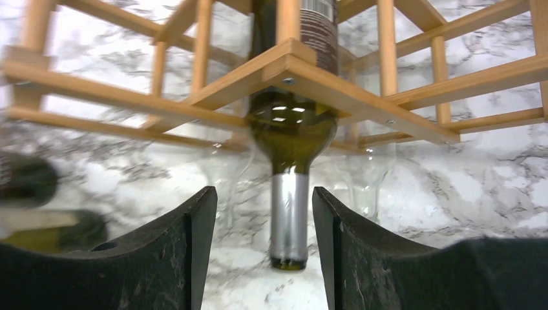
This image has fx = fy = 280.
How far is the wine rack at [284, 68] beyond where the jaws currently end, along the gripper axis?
About 4 centimeters, forward only.
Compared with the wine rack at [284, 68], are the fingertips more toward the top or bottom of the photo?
The fingertips are nearer the bottom of the photo than the wine rack at [284, 68].
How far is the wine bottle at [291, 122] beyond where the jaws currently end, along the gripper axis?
About 7 centimeters, forward only.
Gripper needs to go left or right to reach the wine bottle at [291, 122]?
Looks like right.
